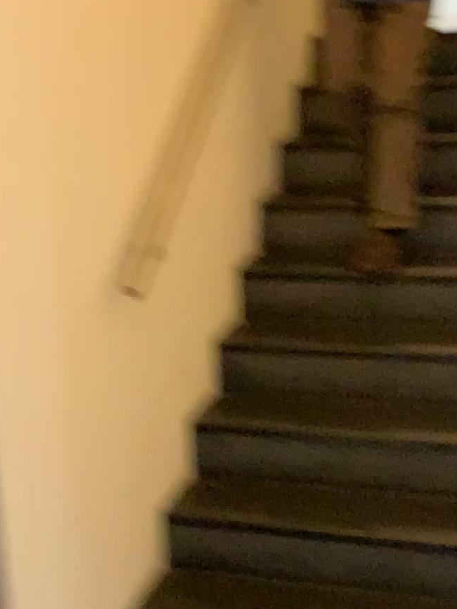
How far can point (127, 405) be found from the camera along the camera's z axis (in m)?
2.67

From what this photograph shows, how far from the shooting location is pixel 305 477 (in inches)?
121

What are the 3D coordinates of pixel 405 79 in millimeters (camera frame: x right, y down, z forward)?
(519, -658, 3384)

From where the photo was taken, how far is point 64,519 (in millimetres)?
2292

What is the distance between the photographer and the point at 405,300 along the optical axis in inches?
138

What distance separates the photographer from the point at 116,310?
2.58 m

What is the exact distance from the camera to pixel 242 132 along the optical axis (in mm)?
3513

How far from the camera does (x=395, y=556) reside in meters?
2.83

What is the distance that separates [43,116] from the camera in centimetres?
216

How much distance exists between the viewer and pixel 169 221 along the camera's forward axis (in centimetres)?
289
